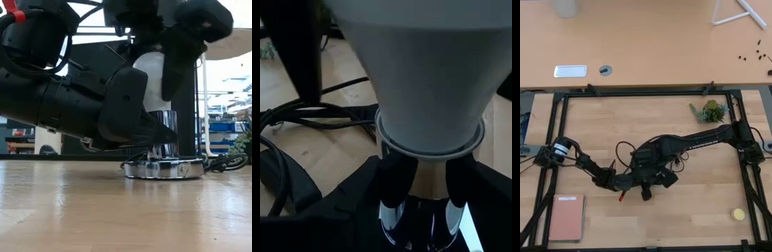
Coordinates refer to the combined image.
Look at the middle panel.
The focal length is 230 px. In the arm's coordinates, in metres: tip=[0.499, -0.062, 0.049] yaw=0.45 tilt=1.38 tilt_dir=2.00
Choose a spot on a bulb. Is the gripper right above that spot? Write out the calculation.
Bulb: pixel (436, 70)
Spot straight below the gripper: (411, 230)
Error right in the image ≈ -0.008 m, after correcting for the viewing angle (in raw pixels, the point is right of the landing spot)
Error up in the image ≈ -0.034 m, after correcting for the viewing angle (in raw pixels, the point is above the landing spot)
Image right, in the arm's axes = (cos(yaw), sin(yaw)) = (cos(0.45), sin(0.45)) = (0.900, 0.435)
Image up, in the arm's axes = (-sin(yaw), cos(yaw)) = (-0.435, 0.900)
Move = error right × image right + error up × image up = -0.008 × (0.900, 0.435) + (-0.034) × (-0.435, 0.900) = (0.008, -0.034) m
New position = tip + move = (0.499, -0.062) + (0.008, -0.034) = (0.507, -0.096) m
Distance to move = √(0.008² + (-0.034)²) = 0.035 m
Lined up (within 0.02 m)? 0.035 ≥ 0.02, so no
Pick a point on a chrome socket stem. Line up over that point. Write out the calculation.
Chrome socket stem: pixel (417, 203)
Spot straight below the gripper: (411, 230)
Error right in the image ≈ -0.003 m
Error up in the image ≈ -0.022 m, after correcting for the viewing angle (in raw pixels, the point is above the landing spot)
Image right, in the arm's axes = (cos(yaw), sin(yaw)) = (cos(0.45), sin(0.45)) = (0.900, 0.435)
Image up, in the arm's axes = (-sin(yaw), cos(yaw)) = (-0.435, 0.900)
Move = error right × image right + error up × image up = -0.003 × (0.900, 0.435) + (-0.022) × (-0.435, 0.900) = (0.007, -0.021) m
New position = tip + move = (0.499, -0.062) + (0.007, -0.021) = (0.506, -0.083) m
Distance to move = √(0.007² + (-0.021)²) = 0.022 m
Lined up to begin with (within 0.02 m)? 0.022 ≥ 0.02, so no
